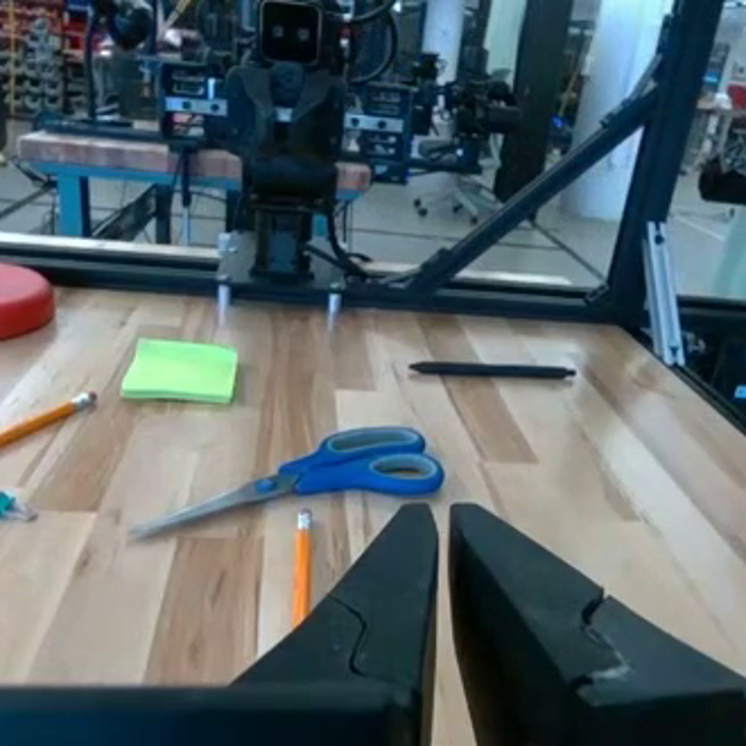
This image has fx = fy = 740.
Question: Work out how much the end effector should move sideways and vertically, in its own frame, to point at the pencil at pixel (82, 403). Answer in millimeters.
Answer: Left 215 millimeters, down 104 millimeters

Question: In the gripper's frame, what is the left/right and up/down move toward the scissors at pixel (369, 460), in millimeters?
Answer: Left 22 millimeters, down 125 millimeters

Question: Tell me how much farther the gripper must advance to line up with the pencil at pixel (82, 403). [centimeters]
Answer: 36.3 centimeters

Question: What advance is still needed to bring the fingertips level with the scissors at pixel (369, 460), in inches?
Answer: 12.4 inches

